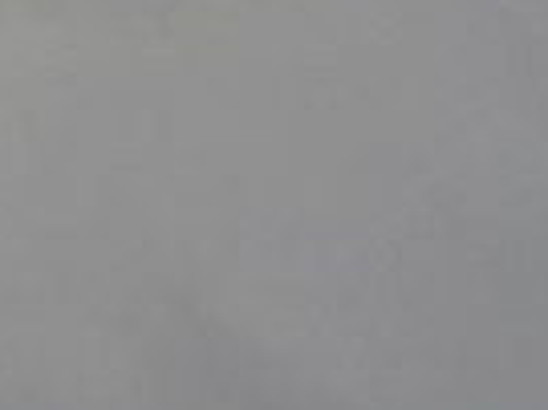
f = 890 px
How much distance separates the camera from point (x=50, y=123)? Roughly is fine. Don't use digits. twenty-two centimetres
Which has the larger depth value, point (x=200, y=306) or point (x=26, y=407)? point (x=200, y=306)
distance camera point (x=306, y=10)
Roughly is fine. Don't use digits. thirty centimetres
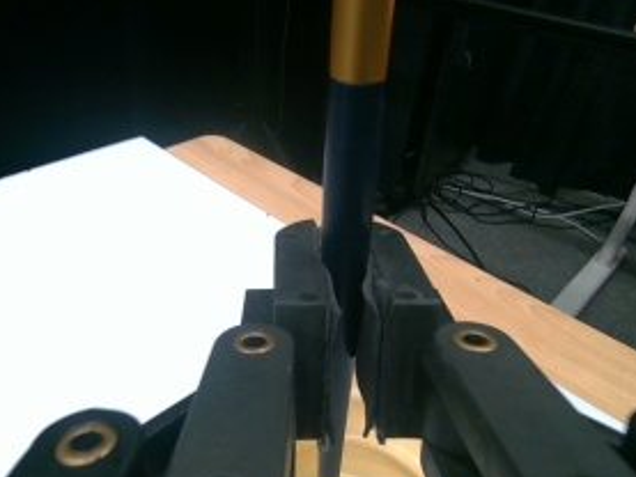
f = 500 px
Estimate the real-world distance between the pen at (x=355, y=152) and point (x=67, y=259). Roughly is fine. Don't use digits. thirty-four centimetres
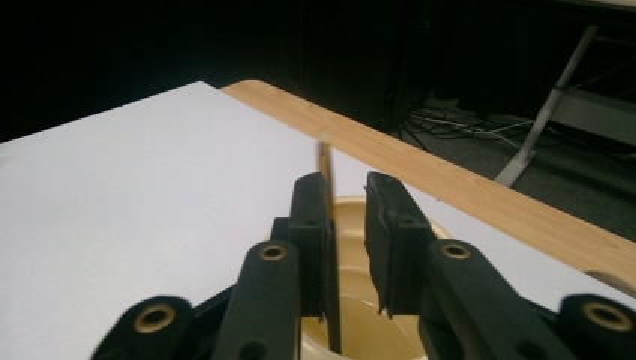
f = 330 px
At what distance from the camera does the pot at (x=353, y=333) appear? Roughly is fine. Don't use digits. twenty centimetres
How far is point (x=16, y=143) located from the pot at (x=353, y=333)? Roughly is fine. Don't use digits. forty-one centimetres
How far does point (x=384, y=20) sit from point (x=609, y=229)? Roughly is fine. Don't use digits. one hundred twenty-two centimetres
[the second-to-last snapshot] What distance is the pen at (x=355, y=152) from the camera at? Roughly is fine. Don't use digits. eight centimetres
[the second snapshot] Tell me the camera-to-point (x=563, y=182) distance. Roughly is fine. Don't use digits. one hundred ninety-eight centimetres
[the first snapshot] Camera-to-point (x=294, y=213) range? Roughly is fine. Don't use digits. twenty-three centimetres
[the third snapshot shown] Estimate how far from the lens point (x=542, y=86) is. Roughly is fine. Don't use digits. one hundred sixty-seven centimetres
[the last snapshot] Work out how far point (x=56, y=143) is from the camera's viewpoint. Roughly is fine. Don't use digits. thirty-six centimetres
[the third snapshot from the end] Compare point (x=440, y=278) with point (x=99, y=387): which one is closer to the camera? point (x=99, y=387)
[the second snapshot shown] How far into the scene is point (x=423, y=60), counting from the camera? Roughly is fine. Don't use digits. one hundred forty centimetres
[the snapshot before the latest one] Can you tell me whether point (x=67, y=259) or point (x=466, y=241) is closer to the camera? point (x=67, y=259)
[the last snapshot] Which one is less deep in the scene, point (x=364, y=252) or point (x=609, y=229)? point (x=364, y=252)
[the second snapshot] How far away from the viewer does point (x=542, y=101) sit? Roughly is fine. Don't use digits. one hundred eighty-seven centimetres
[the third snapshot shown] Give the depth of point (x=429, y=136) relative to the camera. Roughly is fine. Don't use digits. one hundred seventy-six centimetres
